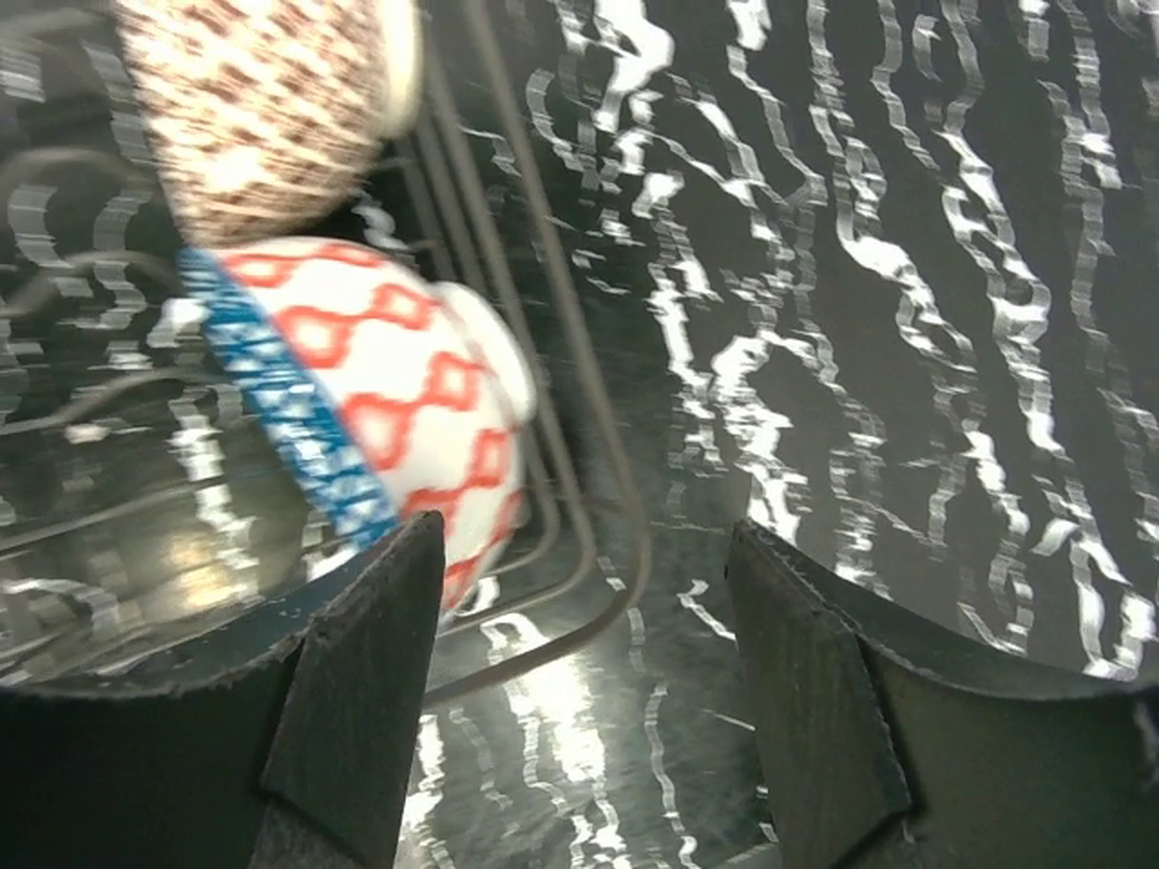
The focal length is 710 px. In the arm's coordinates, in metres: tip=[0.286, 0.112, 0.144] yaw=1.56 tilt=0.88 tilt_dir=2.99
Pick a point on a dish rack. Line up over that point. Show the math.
Dish rack: at (453, 245)
Where the gripper would land: (524, 490)
Offset right in the image ~ -0.027 m
Offset up in the image ~ 0.097 m
Image right, in the arm's axes = (cos(yaw), sin(yaw)) = (cos(1.56), sin(1.56)) = (0.011, 1.000)
Image up, in the arm's axes = (-sin(yaw), cos(yaw)) = (-1.000, 0.011)
Move = offset right * image right + offset up * image up = -0.027 * (0.011, 1.000) + 0.097 * (-1.000, 0.011) = (-0.097, -0.026) m
New position = tip + move = (0.286, 0.112) + (-0.097, -0.026) = (0.189, 0.086) m
Length of the move = sqrt((-0.097)**2 + (-0.026)**2) = 0.100 m
Lined up before moving (within 0.02 m)? 0.100 >= 0.02, so no
